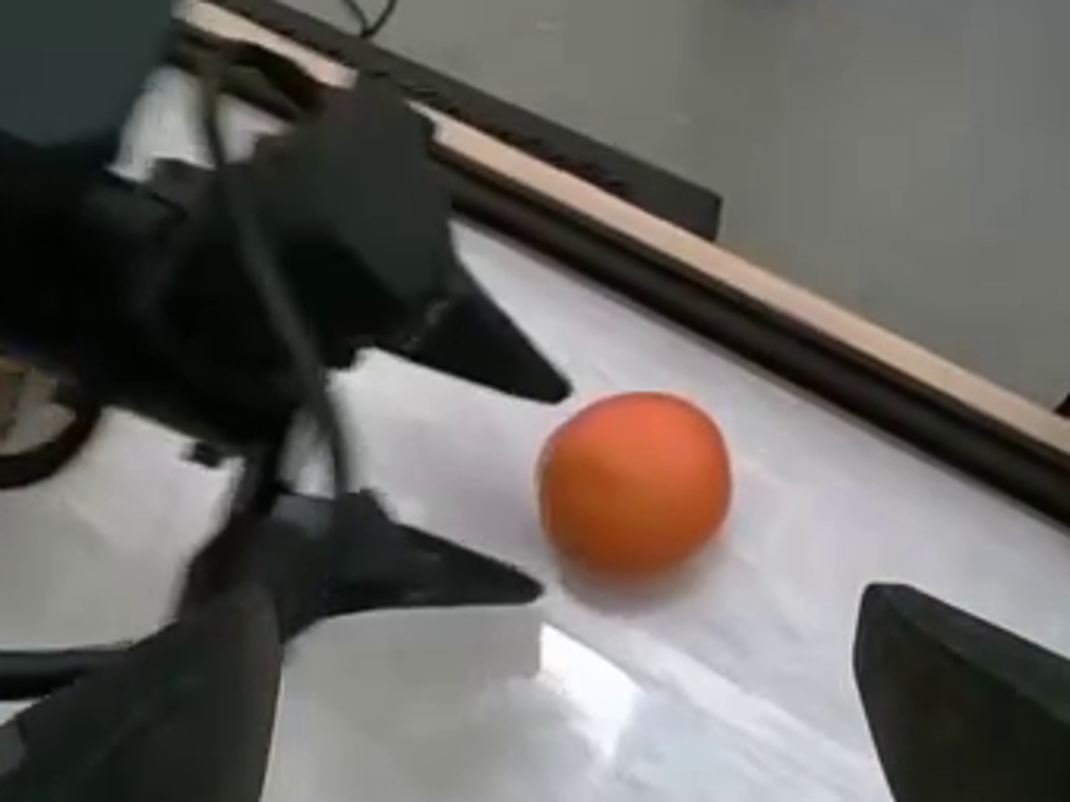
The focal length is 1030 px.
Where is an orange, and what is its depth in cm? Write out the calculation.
Position in the image: (632, 465)
Edge pixels: (541, 484), (730, 484)
Size in pixels = 730 - 541 = 189 px
Actual size ~ 7.5 cm
Distance = focal length * actual size / size in pixels = 1030 * 7.5 / 189 = 40.9 cm
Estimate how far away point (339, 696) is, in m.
0.437
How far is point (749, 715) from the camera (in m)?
0.413
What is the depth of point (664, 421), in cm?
39.8
